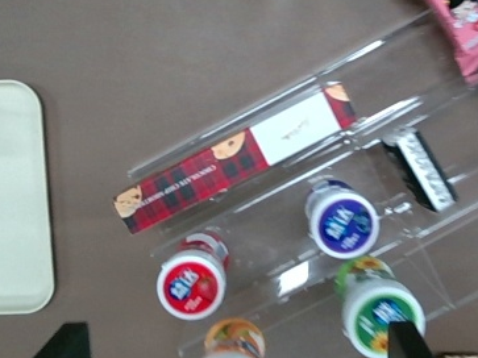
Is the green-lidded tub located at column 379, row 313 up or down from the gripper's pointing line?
down
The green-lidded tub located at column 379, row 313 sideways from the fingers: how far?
0.082 meters right
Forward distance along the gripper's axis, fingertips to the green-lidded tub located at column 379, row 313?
0.190 meters
